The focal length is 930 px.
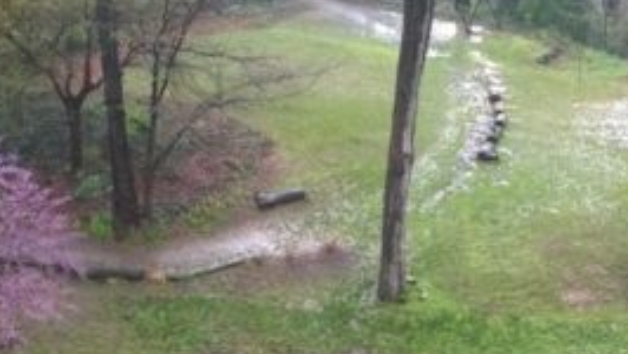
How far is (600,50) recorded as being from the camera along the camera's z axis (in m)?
28.9

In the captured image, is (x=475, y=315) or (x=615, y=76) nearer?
(x=475, y=315)

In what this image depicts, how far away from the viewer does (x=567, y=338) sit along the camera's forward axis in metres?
12.9

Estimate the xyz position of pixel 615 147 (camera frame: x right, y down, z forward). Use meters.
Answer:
(6.61, -0.65, 19.89)

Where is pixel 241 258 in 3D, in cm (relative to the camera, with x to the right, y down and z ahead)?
(-114, 132, 1539)

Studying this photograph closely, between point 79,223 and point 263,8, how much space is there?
15.9 m

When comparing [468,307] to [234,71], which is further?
[234,71]

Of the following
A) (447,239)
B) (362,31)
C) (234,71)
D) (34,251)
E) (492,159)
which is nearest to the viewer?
(34,251)

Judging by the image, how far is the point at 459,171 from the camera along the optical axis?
60.5 ft

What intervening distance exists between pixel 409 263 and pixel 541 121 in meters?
8.05

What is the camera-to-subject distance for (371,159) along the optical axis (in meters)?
18.9

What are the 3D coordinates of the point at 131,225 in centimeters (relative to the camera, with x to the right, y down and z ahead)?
(-299, 80, 1596)

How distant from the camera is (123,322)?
45.4 ft

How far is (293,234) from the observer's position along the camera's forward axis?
53.0 feet

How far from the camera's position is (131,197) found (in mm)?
15850

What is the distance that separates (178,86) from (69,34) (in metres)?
3.07

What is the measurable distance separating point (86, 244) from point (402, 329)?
557cm

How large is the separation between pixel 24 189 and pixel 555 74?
56.3ft

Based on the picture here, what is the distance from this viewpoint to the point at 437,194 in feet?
57.2

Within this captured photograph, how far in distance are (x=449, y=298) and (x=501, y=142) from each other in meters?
6.92

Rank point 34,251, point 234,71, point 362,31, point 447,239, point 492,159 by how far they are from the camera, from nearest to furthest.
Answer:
point 34,251 < point 447,239 < point 492,159 < point 234,71 < point 362,31

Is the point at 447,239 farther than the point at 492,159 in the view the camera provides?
No

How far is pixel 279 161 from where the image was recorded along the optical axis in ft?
61.5
